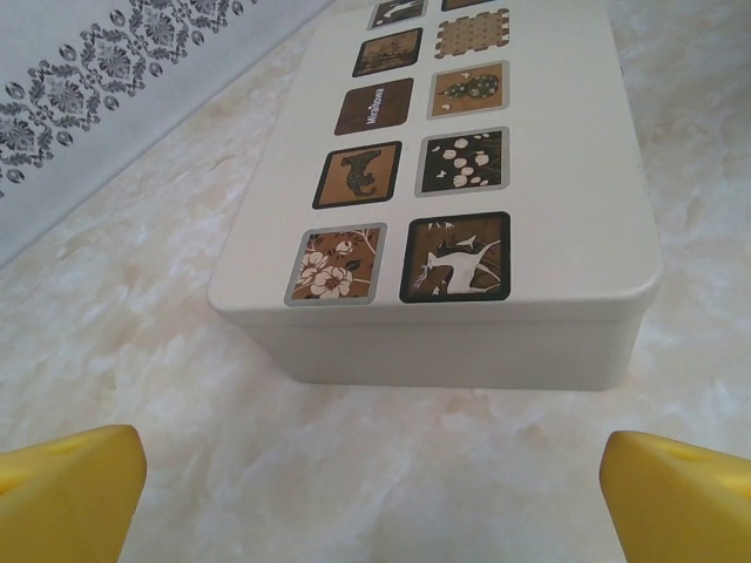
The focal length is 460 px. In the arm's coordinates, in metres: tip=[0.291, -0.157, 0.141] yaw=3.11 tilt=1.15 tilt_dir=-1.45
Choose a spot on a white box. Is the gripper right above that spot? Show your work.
White box: pixel (469, 176)
Spot straight below the gripper: (466, 552)
Offset right in the image ≈ 0.030 m
Offset up in the image ≈ 0.124 m
Image right, in the arm's axes = (cos(yaw), sin(yaw)) = (cos(3.11), sin(3.11)) = (-1.000, 0.032)
Image up, in the arm's axes = (-sin(yaw), cos(yaw)) = (-0.032, -1.000)
Move = offset right × image right + offset up × image up = 0.030 × (-1.000, 0.032) + 0.124 × (-0.032, -1.000) = (-0.034, -0.123) m
New position = tip + move = (0.291, -0.157) + (-0.034, -0.123) = (0.257, -0.280) m
Length of the move = √((-0.034)² + (-0.123)²) = 0.128 m
Lined up (within 0.02 m)? 0.128 ≥ 0.02, so no
